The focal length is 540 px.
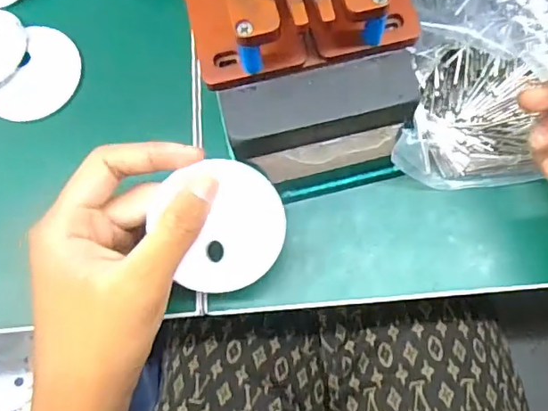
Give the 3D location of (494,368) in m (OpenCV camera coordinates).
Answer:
(0.187, 0.137, 0.457)

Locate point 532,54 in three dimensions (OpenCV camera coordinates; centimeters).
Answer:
(14.8, -8.6, 29.3)

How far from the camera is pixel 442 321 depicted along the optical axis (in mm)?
458

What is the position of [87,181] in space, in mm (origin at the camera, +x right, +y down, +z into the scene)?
(-83, -11, 245)

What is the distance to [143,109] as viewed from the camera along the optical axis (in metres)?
0.360

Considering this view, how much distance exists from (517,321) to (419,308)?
203 millimetres

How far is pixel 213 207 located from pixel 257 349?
9.66 inches

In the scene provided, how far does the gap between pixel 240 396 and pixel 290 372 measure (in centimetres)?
4.8

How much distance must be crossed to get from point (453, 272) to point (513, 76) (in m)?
0.121

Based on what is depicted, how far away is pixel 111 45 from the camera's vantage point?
34.4 centimetres

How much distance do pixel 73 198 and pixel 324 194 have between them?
0.444 ft

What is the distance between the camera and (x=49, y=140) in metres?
0.338

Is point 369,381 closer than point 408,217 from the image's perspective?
No

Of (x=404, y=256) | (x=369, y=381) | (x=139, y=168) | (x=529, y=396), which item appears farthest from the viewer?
(x=529, y=396)

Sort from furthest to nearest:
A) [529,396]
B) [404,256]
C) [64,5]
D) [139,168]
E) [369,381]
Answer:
[529,396]
[369,381]
[64,5]
[404,256]
[139,168]

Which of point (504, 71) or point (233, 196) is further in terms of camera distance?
point (504, 71)

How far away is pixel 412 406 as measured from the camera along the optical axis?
433 mm

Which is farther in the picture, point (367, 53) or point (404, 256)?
point (404, 256)

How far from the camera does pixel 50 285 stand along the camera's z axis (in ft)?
0.787

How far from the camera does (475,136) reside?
308 mm

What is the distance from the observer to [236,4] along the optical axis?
0.227 metres

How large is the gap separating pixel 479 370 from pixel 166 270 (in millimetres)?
315

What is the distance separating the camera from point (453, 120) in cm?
30.9
